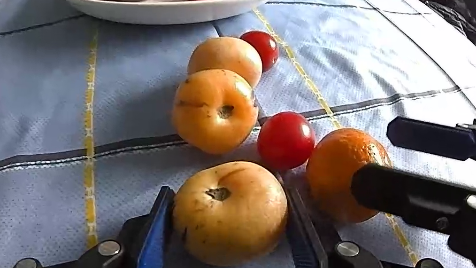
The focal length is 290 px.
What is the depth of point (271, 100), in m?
0.197
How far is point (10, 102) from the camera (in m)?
0.166
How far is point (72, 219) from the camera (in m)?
0.123
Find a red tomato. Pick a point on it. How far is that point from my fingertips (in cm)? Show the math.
Where the fingertips would meet: at (229, 195), depth ~ 13.1 cm
Red tomato: at (287, 138), depth ~ 14.6 cm
Forward = object depth - fingertip depth = 14.6 - 13.1 = 1.5 cm
Right of the fingertips ~ 2.9 cm
Down from the fingertips ~ -2.6 cm
Straight-line distance = sqrt(forward**2 + right**2 + down**2) = sqrt(1.5**2 + 2.9**2 + (-2.6)**2) = 4.2 cm
